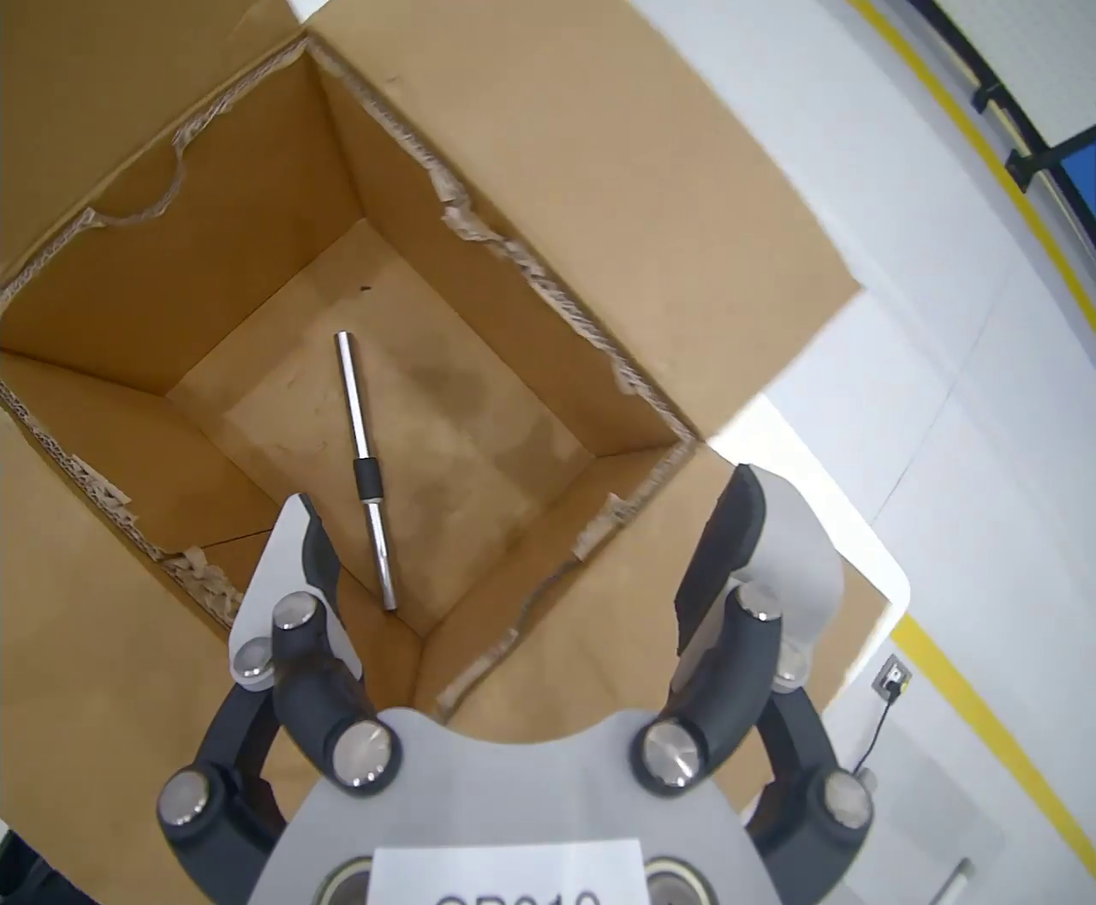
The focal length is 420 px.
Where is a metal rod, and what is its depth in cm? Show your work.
Location: (366, 472)
Opposite edges: (345, 332), (388, 610)
Size in pixels = sqrt((388 - 345)**2 + (610 - 332)**2) = 281 px
Real size ~ 22.3 cm
Depth = focal length * real size / size in pixels = 420 * 22.3 / 281 = 33.3 cm
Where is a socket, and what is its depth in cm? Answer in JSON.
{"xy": [896, 670], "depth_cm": 114.2}
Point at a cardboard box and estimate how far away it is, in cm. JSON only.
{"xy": [565, 265], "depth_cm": 20.9}
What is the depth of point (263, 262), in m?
0.296
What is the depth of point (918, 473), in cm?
118.5
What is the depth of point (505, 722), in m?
0.197
